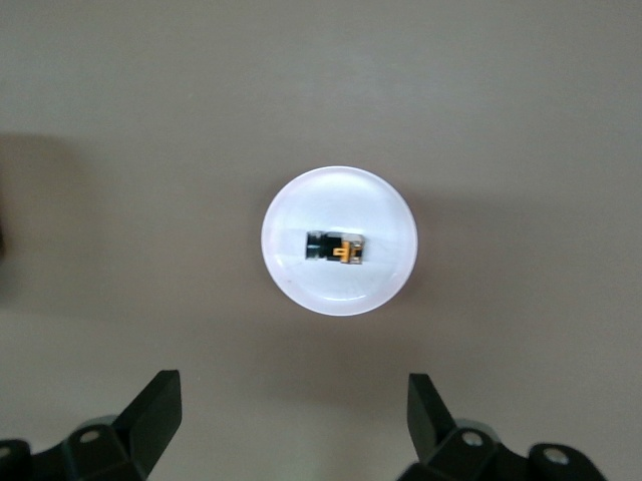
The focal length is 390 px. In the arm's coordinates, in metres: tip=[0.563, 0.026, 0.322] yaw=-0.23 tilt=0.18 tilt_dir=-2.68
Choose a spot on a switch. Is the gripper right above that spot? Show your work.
Switch: pixel (335, 246)
Spot straight below the gripper: (349, 231)
Gap right in the image ≈ -0.013 m
Gap up in the image ≈ -0.012 m
Image right, in the arm's axes = (cos(yaw), sin(yaw)) = (cos(-0.23), sin(-0.23)) = (0.974, -0.228)
Image up, in the arm's axes = (-sin(yaw), cos(yaw)) = (0.228, 0.974)
Move = gap right × image right + gap up × image up = -0.013 × (0.974, -0.228) + (-0.012) × (0.228, 0.974) = (-0.015, -0.009) m
New position = tip + move = (0.563, 0.026) + (-0.015, -0.009) = (0.548, 0.017) m
Distance to move = √((-0.015)² + (-0.009)²) = 0.017 m
Lined up (within 0.02 m)? 0.017 < 0.02, so yes
